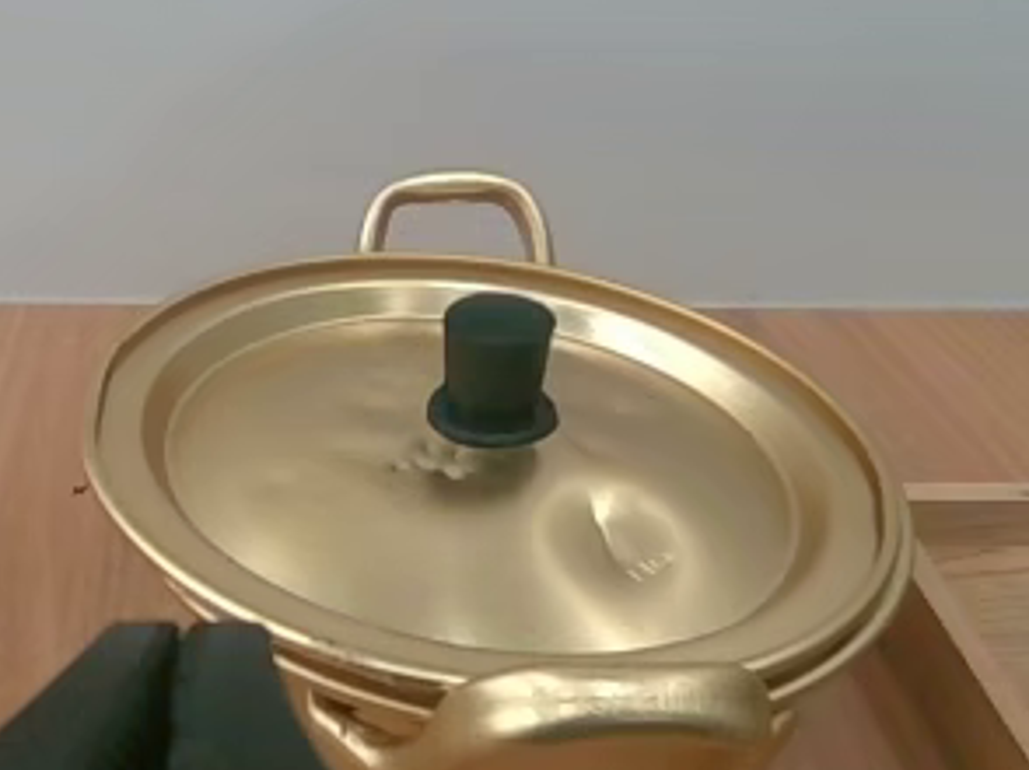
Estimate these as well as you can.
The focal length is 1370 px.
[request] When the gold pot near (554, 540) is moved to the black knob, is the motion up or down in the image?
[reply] Up
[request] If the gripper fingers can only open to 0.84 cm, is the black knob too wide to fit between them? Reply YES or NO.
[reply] YES
